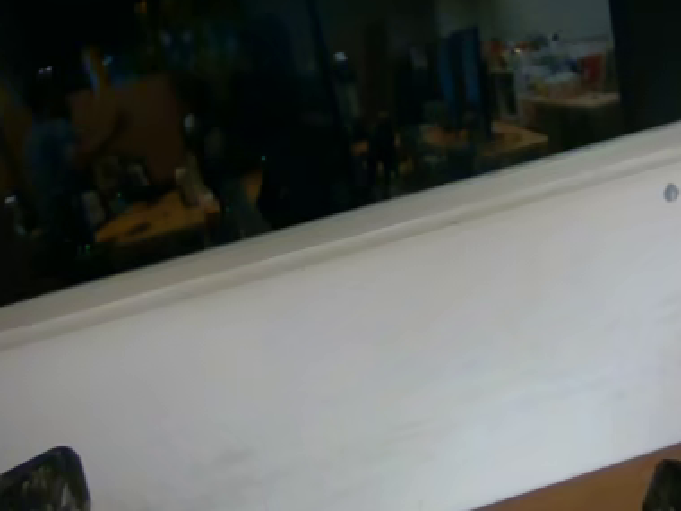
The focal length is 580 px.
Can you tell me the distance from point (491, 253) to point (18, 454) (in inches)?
20.65

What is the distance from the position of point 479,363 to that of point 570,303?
0.395 ft

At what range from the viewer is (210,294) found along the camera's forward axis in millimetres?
575

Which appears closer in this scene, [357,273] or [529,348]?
[357,273]

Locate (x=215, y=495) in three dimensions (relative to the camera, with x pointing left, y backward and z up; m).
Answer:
(0.137, -0.643, -0.267)

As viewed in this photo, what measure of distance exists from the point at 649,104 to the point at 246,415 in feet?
1.830

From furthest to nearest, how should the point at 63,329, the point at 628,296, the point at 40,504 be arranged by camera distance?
the point at 628,296, the point at 63,329, the point at 40,504

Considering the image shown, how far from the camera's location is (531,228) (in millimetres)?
595

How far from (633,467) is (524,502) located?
14.7 cm

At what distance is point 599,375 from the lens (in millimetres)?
660

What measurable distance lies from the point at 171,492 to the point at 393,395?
10.38 inches

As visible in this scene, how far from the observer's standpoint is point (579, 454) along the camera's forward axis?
691mm

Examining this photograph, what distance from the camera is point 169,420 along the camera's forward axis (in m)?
0.609

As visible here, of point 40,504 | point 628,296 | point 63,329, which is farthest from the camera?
point 628,296

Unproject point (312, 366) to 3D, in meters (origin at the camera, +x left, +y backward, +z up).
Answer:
(0.028, -0.610, -0.117)

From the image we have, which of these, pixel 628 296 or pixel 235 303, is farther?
pixel 628 296

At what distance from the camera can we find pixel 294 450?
2.093 ft

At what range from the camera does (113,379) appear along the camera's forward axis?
0.588 meters

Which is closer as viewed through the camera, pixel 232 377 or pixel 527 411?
pixel 232 377

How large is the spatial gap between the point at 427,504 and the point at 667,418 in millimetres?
320

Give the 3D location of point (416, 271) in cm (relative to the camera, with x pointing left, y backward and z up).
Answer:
(-7.9, -59.4, -1.7)

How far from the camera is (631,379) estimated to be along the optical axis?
667 mm

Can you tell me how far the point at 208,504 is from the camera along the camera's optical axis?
64.5cm
